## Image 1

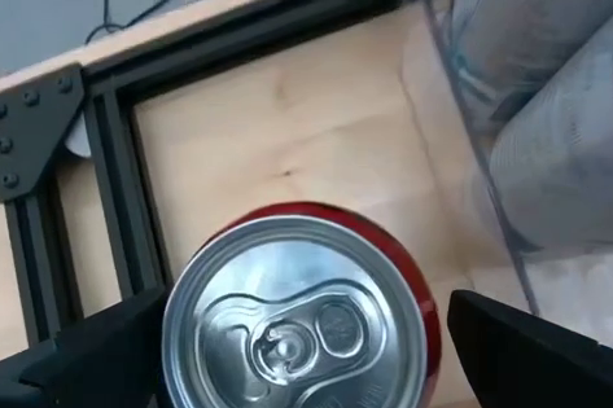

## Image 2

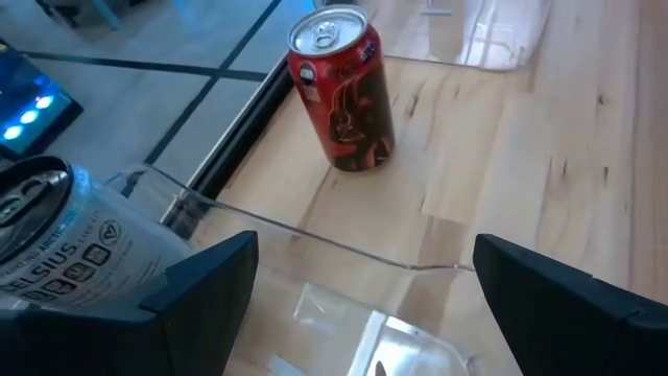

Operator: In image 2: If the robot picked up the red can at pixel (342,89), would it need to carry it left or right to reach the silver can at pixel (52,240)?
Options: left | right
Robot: left
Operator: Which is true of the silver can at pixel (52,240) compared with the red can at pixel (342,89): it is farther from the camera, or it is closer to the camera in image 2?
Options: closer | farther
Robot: closer
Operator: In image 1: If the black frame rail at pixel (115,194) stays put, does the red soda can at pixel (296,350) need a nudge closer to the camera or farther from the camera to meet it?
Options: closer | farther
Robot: farther
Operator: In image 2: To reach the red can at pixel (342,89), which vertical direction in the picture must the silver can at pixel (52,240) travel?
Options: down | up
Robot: up
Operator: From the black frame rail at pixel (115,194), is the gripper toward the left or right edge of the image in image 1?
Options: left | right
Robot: right
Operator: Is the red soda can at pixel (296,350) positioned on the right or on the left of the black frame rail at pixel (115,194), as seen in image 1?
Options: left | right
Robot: right
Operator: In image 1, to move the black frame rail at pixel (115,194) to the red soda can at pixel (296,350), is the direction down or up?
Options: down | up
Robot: down
